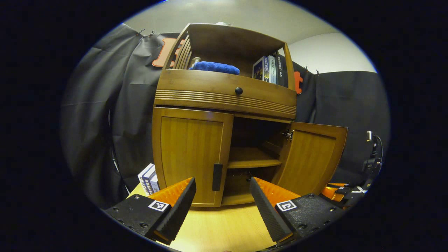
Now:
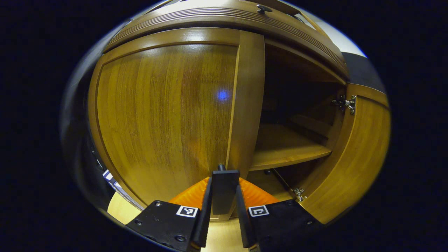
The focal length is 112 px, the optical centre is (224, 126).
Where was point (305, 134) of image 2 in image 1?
[269, 153]
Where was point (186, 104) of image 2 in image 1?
[206, 144]
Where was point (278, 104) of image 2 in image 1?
[255, 133]
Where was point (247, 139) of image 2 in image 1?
[226, 155]
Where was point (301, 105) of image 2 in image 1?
[268, 135]
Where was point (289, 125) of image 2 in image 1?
[261, 147]
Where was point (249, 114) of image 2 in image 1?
[226, 147]
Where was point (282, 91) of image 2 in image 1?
[258, 124]
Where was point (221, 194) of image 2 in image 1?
[217, 175]
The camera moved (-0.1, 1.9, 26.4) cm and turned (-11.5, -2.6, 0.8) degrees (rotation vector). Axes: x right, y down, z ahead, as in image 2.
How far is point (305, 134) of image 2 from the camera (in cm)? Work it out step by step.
Same point in image 1: (269, 153)
Lens distortion: too large to triangulate
Estimated depth ≈ 30.9 cm
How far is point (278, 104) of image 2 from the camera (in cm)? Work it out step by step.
Same point in image 1: (255, 133)
Lens distortion: too large to triangulate
Estimated depth ≈ 45.2 cm
